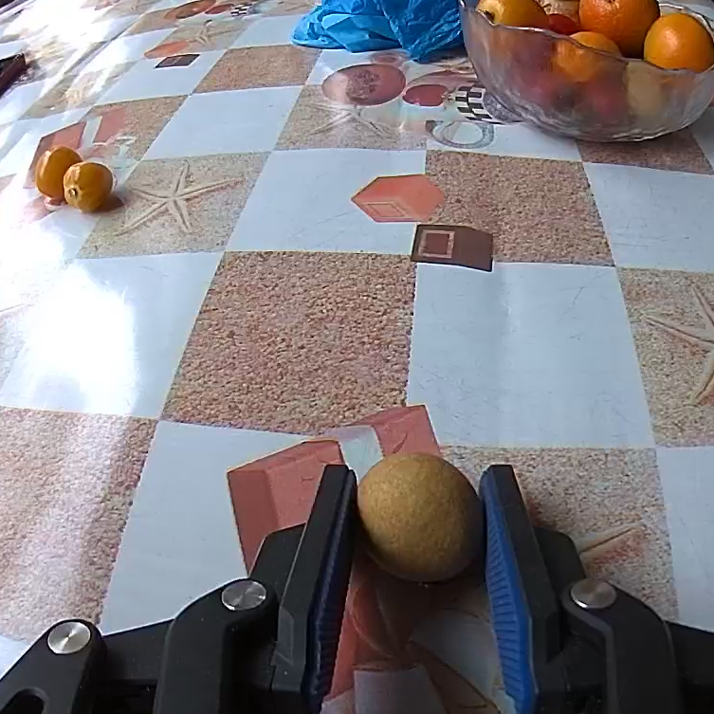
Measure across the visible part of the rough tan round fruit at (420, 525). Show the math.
True span ≈ 2.6 cm
Opposite edges: (420, 452), (420, 582)
Span in pixels = 582 − 452 = 130 px
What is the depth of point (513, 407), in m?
0.15
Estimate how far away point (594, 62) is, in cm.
18.9
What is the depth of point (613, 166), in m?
0.22
